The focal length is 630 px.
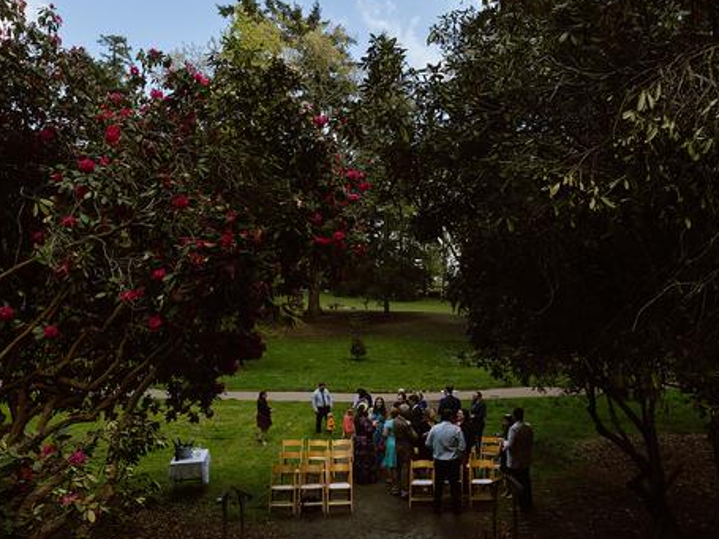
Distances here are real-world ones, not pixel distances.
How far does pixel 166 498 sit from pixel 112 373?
4692 mm

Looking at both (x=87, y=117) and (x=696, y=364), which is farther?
(x=87, y=117)

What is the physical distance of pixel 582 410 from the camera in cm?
1751

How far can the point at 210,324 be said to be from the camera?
283 inches

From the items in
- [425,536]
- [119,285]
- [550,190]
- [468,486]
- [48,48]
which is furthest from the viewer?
[468,486]

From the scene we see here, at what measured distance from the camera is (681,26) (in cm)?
552

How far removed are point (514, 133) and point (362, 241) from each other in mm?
2237

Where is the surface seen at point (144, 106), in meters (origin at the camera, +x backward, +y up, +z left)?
(-7.38, 1.80, 2.38)

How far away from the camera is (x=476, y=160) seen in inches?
261

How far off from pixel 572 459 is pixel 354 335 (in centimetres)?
1966

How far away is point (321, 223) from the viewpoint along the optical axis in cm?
713

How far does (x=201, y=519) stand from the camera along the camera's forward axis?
10.3m

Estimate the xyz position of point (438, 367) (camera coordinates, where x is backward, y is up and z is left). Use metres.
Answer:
(-24.89, -3.93, -3.18)

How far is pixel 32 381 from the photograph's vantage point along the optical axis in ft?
24.0

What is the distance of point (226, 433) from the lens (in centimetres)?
1571

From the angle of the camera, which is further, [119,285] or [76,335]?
[76,335]

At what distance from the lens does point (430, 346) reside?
29601 mm

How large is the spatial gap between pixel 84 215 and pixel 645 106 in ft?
16.4

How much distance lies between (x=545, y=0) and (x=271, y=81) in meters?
3.06

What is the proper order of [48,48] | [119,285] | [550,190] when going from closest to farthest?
[550,190] → [119,285] → [48,48]

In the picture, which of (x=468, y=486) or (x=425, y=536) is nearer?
(x=425, y=536)

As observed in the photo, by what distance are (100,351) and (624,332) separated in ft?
19.6

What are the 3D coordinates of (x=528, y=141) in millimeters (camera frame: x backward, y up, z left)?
(-5973, 1192, -1598)
